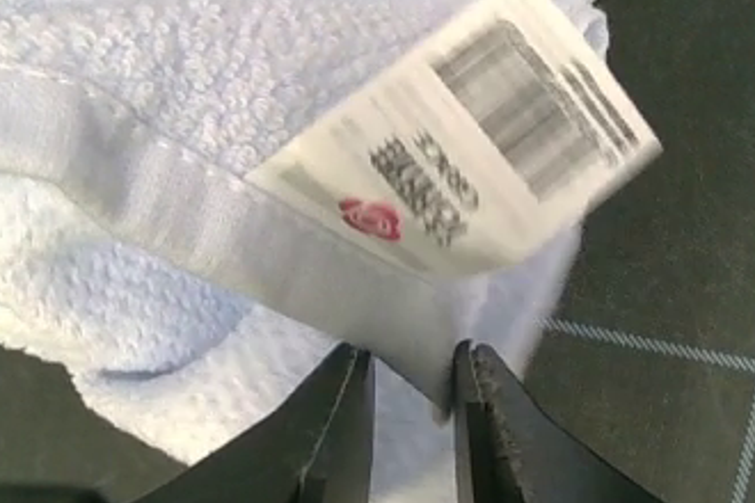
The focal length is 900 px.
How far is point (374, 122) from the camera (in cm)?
11.1
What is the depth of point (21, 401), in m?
0.233
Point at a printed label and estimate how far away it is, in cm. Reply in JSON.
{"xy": [458, 140], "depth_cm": 11.3}
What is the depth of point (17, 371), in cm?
23.3
